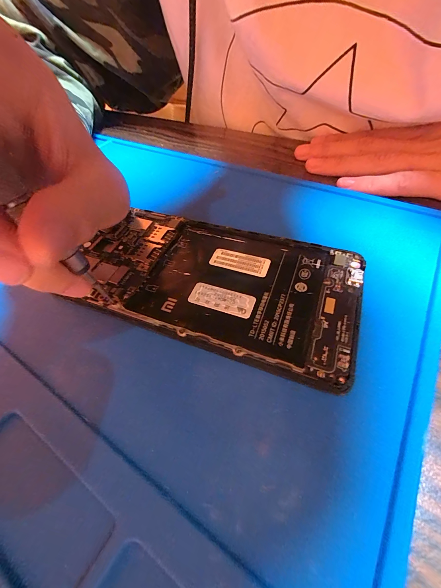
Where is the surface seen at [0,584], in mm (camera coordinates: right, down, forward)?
(-59, 78, 67)

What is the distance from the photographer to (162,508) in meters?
0.076

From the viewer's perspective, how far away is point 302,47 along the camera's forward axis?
15.8 centimetres

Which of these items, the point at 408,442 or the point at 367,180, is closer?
the point at 408,442

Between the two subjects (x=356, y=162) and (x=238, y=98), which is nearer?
(x=356, y=162)

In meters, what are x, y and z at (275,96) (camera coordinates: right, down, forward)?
(0.042, -0.150, 0.192)

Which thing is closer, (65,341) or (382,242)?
(65,341)

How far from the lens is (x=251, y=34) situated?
16.5 cm

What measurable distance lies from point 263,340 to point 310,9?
195 mm

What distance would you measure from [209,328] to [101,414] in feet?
0.171

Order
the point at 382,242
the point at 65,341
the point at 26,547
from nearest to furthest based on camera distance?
the point at 26,547 < the point at 65,341 < the point at 382,242

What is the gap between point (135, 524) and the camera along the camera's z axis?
0.073 meters

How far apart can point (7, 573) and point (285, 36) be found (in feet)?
0.896

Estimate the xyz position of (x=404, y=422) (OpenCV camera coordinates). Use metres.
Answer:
(0.061, 0.043, 0.084)

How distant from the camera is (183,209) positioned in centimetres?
16.4

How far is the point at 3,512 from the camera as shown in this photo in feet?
0.254

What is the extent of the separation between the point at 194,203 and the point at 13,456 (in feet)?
0.505

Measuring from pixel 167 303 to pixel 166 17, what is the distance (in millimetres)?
252

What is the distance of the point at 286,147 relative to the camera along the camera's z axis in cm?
22.2

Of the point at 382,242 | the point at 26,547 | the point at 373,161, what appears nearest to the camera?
the point at 26,547

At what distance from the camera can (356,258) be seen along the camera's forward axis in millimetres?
124

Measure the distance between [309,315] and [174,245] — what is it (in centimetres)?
8.2

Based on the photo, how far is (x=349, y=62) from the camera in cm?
15.1
